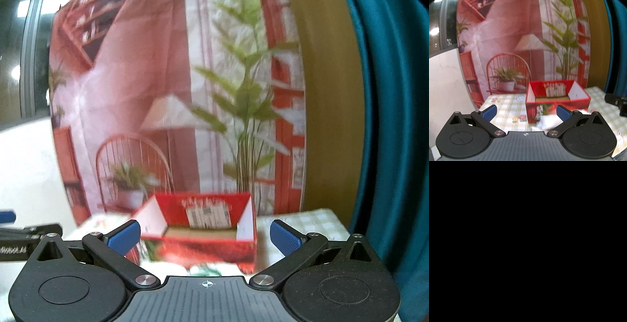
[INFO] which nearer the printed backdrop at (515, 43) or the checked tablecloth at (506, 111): checked tablecloth
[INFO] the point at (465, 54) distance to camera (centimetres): 71.2
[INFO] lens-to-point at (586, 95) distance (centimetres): 36.0
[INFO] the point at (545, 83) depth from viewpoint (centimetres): 54.9
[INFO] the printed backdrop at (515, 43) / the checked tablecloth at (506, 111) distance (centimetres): 47.4
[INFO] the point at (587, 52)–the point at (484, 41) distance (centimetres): 81.1
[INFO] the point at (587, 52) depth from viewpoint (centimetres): 55.9
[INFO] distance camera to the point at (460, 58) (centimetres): 73.9
